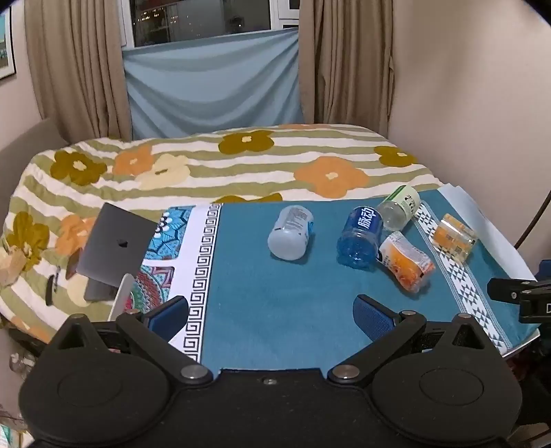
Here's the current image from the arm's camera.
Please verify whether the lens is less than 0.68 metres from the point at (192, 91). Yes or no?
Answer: no
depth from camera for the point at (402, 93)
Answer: Approximately 1.14 metres.
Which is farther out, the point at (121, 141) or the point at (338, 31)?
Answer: The point at (121, 141) is farther.
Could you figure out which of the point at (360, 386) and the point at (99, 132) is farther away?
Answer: The farther one is the point at (99, 132).
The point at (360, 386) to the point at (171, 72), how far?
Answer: Roughly 1.68 metres in a straight line.
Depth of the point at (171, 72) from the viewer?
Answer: Close to 1.22 metres.
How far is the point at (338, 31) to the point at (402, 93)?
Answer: approx 0.50 metres
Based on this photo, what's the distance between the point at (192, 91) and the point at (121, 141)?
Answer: Around 0.52 metres.
